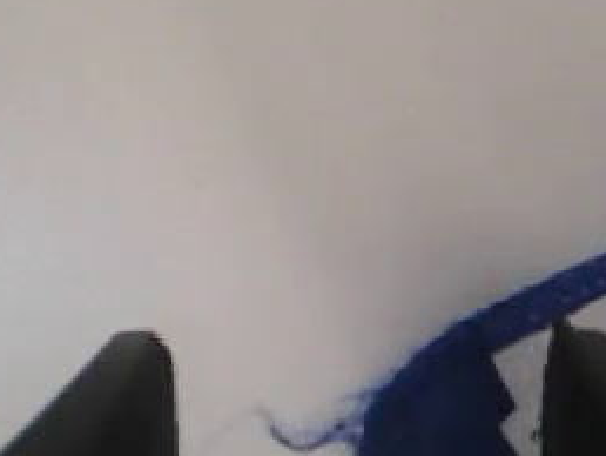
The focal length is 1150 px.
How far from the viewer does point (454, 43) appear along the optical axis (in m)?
0.19

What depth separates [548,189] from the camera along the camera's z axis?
18.0 centimetres

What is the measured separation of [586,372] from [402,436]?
0.215ft

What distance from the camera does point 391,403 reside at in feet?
0.60

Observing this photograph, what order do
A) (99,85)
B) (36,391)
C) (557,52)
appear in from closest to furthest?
(36,391), (557,52), (99,85)

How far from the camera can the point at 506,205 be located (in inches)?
7.18

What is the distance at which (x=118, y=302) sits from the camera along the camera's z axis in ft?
0.70

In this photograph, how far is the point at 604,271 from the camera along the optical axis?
0.558 feet

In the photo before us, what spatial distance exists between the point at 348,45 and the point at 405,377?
0.194ft

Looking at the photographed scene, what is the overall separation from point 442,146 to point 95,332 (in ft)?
0.24

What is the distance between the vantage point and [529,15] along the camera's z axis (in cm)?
18.7

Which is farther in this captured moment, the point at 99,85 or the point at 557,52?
the point at 99,85

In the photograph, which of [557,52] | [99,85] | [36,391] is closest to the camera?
[36,391]

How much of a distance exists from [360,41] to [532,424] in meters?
0.07

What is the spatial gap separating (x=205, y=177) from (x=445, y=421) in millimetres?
64

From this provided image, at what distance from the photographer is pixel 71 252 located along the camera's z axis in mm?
221

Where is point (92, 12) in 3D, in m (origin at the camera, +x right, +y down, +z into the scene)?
(-0.043, -0.043, 0.232)

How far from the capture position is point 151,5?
8.87 inches

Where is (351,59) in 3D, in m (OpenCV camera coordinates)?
(0.008, -0.030, 0.201)

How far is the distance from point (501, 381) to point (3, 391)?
0.10m

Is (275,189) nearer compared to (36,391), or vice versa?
(36,391)

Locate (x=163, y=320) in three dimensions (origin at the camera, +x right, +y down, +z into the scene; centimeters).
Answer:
(-2.5, 1.6, 20.8)

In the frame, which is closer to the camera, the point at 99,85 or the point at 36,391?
the point at 36,391
